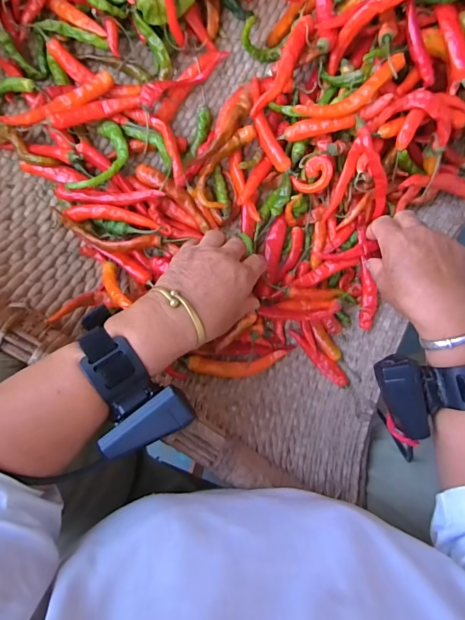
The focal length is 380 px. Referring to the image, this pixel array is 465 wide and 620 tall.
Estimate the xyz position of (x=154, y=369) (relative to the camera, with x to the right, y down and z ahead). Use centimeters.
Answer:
(-5.7, 4.4, 27.6)

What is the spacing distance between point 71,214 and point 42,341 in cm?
13.6

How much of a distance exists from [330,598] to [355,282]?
29.3 centimetres

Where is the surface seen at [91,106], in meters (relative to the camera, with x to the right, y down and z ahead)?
(-0.140, -0.202, 0.374)

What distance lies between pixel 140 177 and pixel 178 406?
24.1cm

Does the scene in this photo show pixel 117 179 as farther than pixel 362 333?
No

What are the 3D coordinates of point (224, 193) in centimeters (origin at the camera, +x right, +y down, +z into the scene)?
(-0.8, -12.4, 39.9)

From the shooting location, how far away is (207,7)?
376mm

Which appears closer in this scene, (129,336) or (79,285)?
(129,336)

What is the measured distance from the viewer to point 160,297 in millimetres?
291

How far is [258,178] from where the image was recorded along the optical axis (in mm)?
391

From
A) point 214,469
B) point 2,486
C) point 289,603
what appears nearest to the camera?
point 289,603

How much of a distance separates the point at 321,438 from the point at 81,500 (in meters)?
0.242

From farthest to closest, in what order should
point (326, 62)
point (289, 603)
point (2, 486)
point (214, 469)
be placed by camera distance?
point (326, 62) → point (214, 469) → point (2, 486) → point (289, 603)

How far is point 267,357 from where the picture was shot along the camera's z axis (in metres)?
0.409

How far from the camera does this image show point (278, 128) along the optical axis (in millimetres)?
400

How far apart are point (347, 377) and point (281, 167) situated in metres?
0.235

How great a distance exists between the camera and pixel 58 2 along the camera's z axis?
371 mm

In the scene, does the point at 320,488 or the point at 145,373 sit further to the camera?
the point at 320,488

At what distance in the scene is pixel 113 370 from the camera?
0.263 metres

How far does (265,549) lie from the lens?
0.804 ft

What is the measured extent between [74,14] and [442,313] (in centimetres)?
43.8

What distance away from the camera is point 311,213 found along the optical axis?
0.408 meters
